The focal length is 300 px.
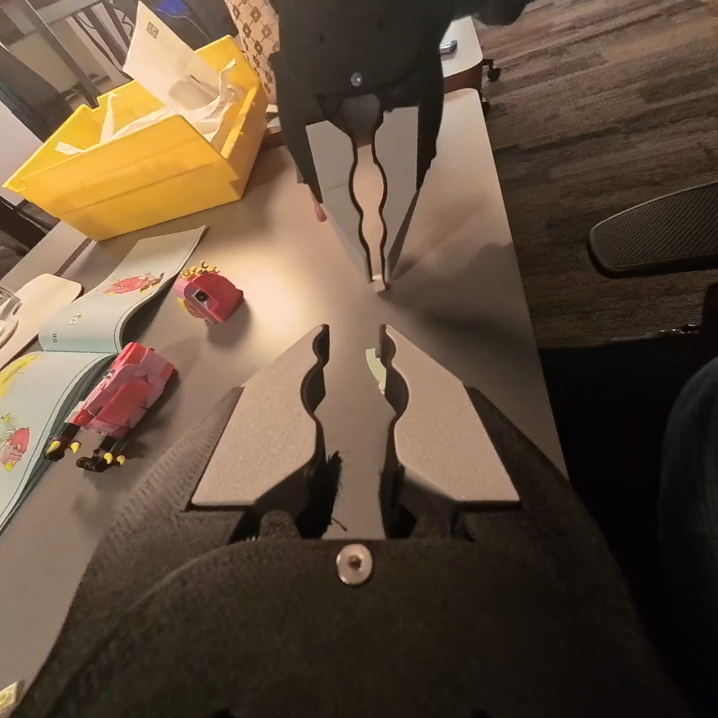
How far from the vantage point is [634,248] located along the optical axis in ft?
0.887

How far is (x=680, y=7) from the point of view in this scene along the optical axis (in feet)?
5.267

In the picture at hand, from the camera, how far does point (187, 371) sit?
0.244m

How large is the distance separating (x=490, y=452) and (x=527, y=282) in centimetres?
109.9

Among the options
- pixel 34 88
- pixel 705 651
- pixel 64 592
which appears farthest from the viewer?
pixel 34 88

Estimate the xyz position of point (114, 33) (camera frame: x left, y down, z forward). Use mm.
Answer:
(1801, -2393, 2217)

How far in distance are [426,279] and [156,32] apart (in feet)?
1.595

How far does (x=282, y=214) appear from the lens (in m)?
0.337

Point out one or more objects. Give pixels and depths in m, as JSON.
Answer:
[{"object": "white brick", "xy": [380, 287], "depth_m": 0.229}, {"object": "yellow bin", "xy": [147, 163], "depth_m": 0.345}, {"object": "open booklet", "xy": [97, 310], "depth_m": 0.308}]

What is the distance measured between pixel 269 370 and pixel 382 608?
74mm

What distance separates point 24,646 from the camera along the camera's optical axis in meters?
0.164

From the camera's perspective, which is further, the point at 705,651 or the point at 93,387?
the point at 93,387

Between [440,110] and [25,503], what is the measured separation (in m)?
0.380

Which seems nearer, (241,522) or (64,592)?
(241,522)

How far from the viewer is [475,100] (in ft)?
1.138

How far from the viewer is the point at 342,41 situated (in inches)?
5.91

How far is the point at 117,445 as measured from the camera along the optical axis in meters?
0.223

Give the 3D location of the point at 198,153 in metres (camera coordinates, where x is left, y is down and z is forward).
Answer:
(0.179, -0.228, 0.335)
